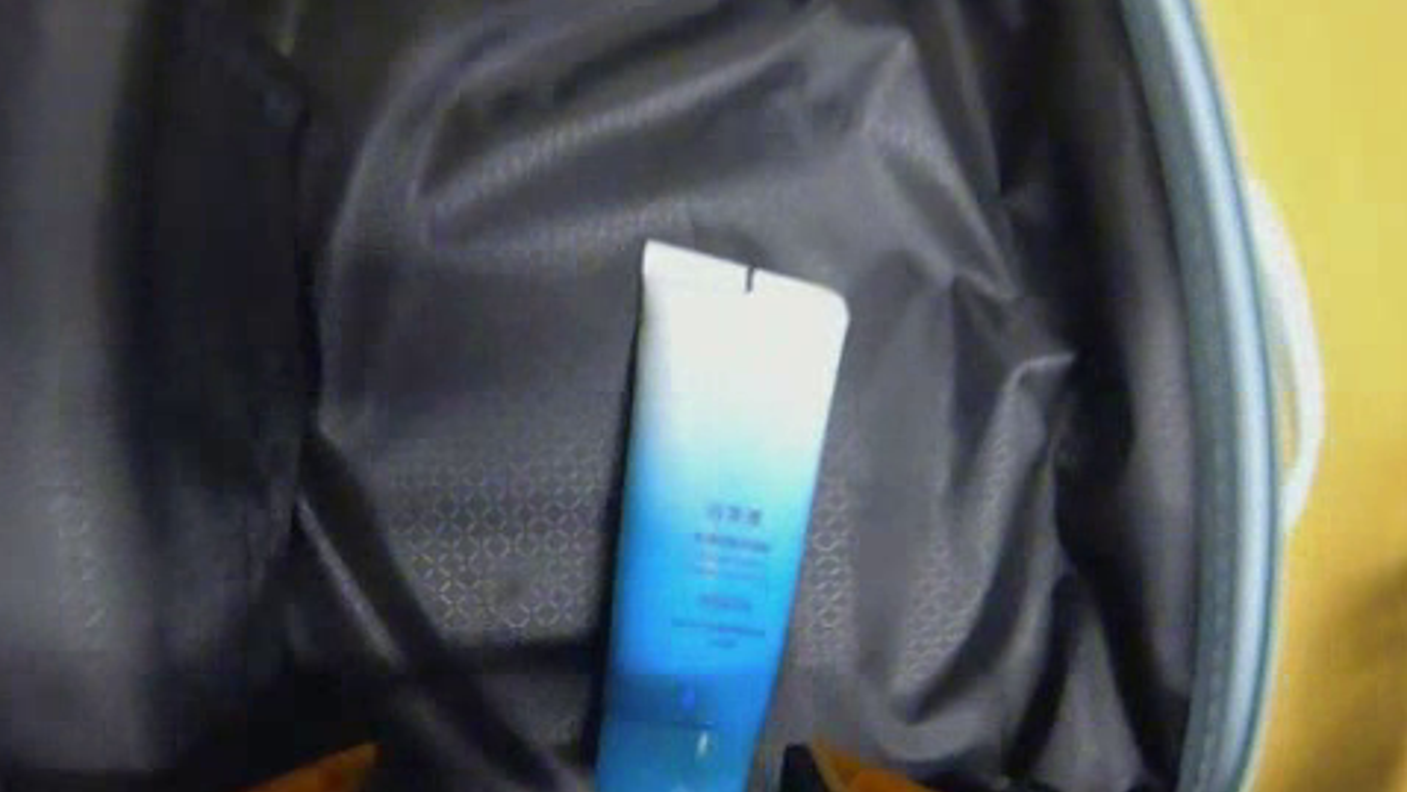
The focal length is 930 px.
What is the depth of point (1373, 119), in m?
0.331
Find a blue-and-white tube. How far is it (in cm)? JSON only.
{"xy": [713, 531], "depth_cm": 18.0}
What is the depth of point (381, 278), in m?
0.180
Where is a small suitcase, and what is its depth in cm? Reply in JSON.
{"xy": [1243, 281], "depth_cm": 15.8}
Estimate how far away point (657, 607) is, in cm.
17.8
